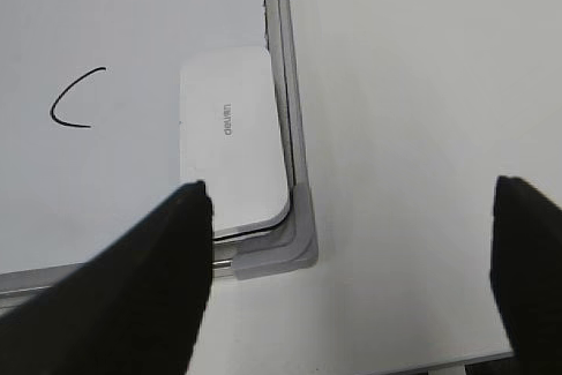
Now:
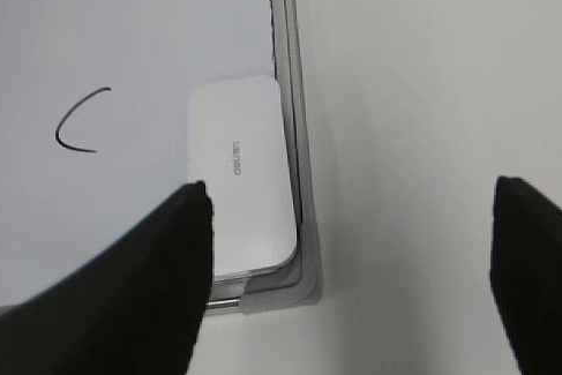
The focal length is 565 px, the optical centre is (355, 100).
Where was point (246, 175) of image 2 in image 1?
[237, 137]
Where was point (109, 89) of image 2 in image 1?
[103, 68]
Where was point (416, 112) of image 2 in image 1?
[408, 83]
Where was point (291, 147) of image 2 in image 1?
[284, 116]
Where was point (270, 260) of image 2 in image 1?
[262, 216]
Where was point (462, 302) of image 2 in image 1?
[459, 261]
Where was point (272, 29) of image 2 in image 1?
[265, 8]
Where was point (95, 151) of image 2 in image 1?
[90, 126]
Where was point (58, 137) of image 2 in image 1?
[53, 115]
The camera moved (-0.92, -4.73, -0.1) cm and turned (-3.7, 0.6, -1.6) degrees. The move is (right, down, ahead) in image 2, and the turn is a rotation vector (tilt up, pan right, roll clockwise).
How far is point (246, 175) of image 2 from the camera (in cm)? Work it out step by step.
Same point in image 1: (237, 137)
Lens distortion: small
With the camera's turn undone = (237, 137) rotated by (3.7, -0.6, 1.6) degrees = (231, 97)
Parallax in y = 97 - 175 = -78 px
Pixels from centre = 97 - 100 = -3 px
Depth = (focal length * move down - pixels from centre * move ahead) / parallax = (565 * (-4.73) - (-3) * (-0.1)) / (-78) = (-2672.45 - 0.3) / (-78) = -2672.75 / (-78) = 34.3 cm
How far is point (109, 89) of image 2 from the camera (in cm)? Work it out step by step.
Same point in image 1: (103, 68)
Lens distortion: small
With the camera's turn undone = (103, 68) rotated by (3.7, -0.6, 1.6) degrees = (96, 24)
Parallax in y = 24 - 89 = -65 px
Pixels from centre = 24 - 100 = -76 px
Depth = (focal length * move down - pixels from centre * move ahead) / parallax = (565 * (-4.73) - (-76) * (-0.1)) / (-65) = (-2672.45 - 7.6) / (-65) = -2680.05 / (-65) = 41.2 cm
